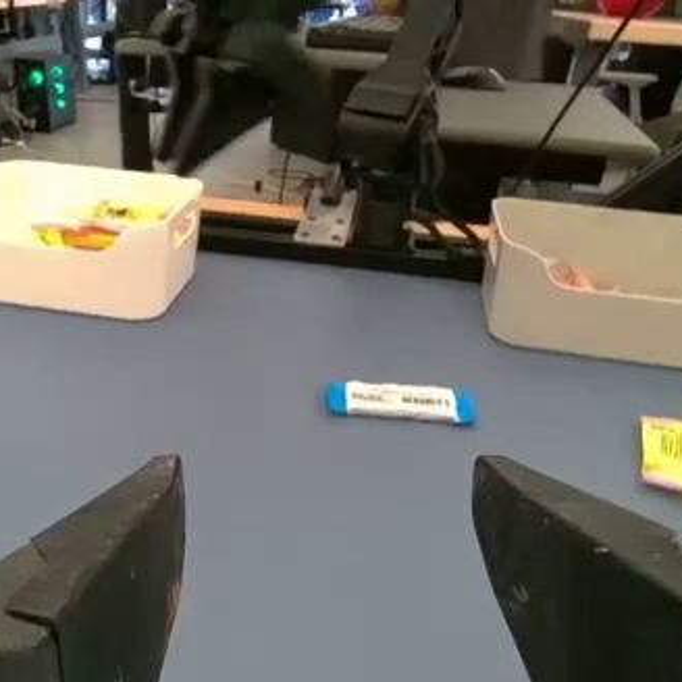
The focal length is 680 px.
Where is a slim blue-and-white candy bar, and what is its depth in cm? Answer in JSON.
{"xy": [358, 398], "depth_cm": 43.5}
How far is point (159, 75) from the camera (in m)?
1.023
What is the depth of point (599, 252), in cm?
58.5
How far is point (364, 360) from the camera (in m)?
0.494
